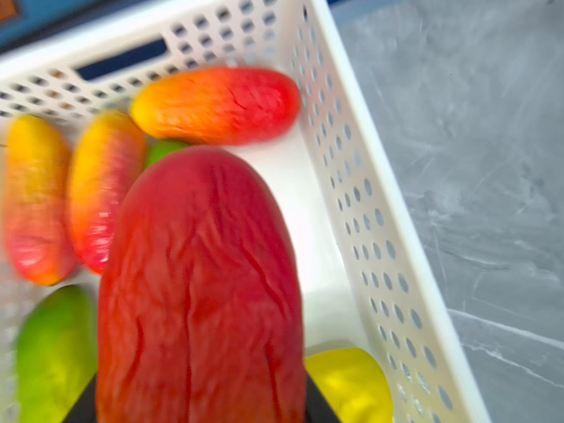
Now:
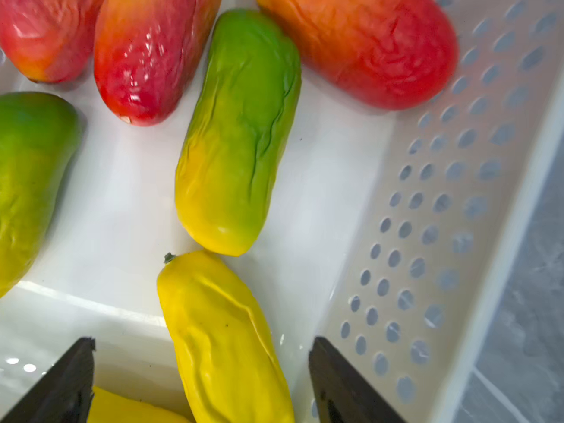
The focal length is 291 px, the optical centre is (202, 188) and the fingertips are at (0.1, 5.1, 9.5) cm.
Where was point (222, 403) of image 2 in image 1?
out of view
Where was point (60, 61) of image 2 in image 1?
[62, 260]
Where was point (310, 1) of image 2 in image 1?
[183, 119]
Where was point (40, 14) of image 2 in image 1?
[36, 242]
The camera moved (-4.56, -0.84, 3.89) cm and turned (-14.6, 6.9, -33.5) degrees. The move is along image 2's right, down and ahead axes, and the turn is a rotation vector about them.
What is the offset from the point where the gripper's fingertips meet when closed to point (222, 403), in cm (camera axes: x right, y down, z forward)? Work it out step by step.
Match in image 1: out of view, so can't triangulate
Estimated depth ~ 14.7 cm
Right of the camera ~ 1.0 cm
Down from the camera ~ 10.2 cm
From the fingertips = (right, down, depth) - fingertips = (1.0, 10.2, 14.7) - (0.1, 5.1, 9.5) = (0.9, 5.1, 5.2) cm
Would the fingertips close on that exact spot? no
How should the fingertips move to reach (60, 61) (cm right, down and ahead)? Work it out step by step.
Match in image 1: (62, 260)
Lens distortion: small
With the camera's turn undone = (62, 260) rotated by (14.6, -6.9, 33.5) degrees = (20, 85)
Parallax in x = 20 - 60 = -40 px
Pixels from centre = 20 - 202 = -182 px
Depth = (focal length * move right - pixels from centre * move ahead) / parallax = (291 * (-4.56) - (-182) * 3.89) / (-40) = (-1326.96 - (-707.98)) / (-40) = -618.98 / (-40) = 15.5 cm
Right of the camera ~ -7.6 cm
Down from the camera ~ -6.4 cm
From the fingertips = (right, down, depth) - fingertips = (-7.6, -6.4, 15.5) - (0.1, 5.1, 9.5) = (-7.7, -11.5, 6.0) cm
Would the fingertips close on that exact spot? no
